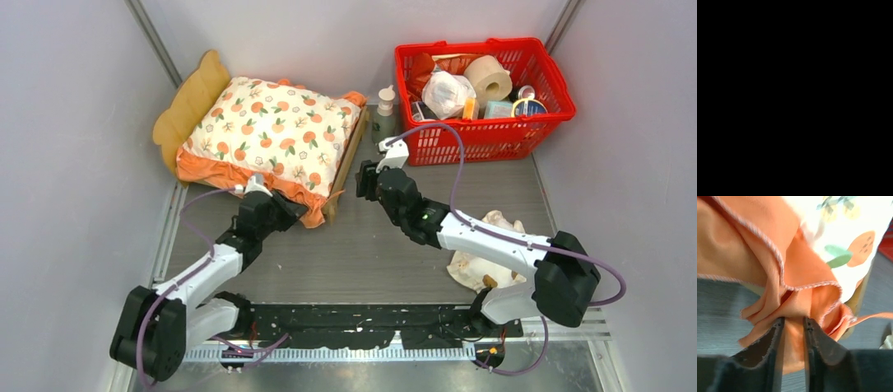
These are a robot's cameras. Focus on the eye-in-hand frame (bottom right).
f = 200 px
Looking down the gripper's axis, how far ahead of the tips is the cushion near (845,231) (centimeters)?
5.1 centimeters.

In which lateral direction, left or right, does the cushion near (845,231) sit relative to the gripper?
Right.

